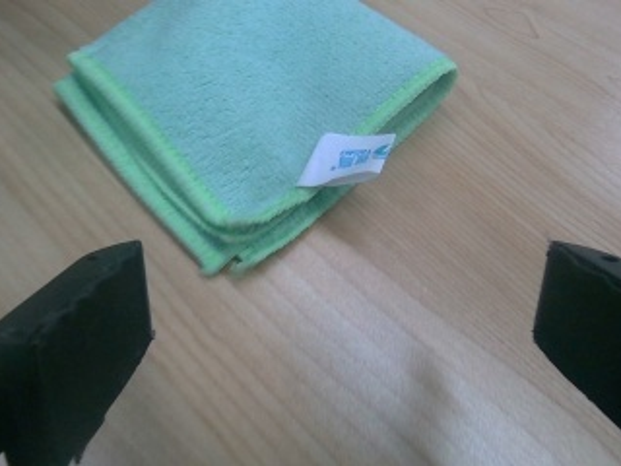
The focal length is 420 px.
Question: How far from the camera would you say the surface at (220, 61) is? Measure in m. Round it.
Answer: The camera is separated from the surface at (220, 61) by 0.16 m.

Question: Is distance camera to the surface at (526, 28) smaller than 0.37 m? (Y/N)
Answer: Y

